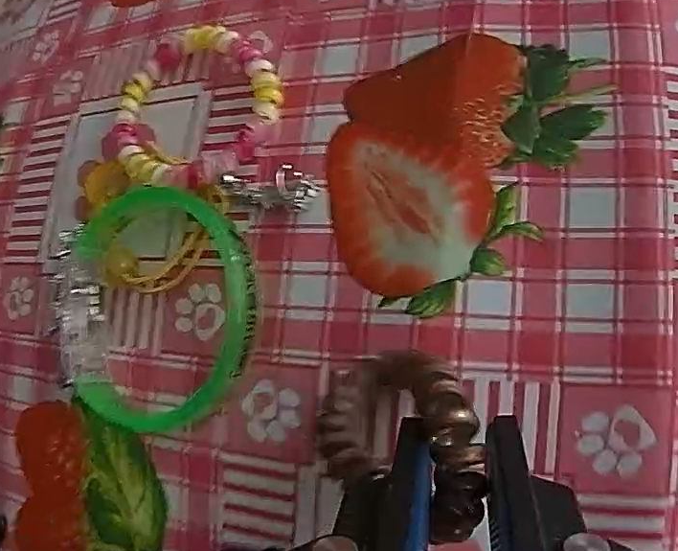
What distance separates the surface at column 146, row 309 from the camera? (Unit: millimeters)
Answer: 197 mm.
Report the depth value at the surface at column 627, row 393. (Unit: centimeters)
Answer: 13.6 cm.
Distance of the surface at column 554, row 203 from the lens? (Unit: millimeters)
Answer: 154 mm.
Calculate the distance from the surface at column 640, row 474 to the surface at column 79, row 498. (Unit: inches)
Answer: 7.5 in.
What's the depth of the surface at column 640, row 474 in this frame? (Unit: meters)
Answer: 0.130 m.
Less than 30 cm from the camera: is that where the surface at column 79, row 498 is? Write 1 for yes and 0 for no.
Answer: 1
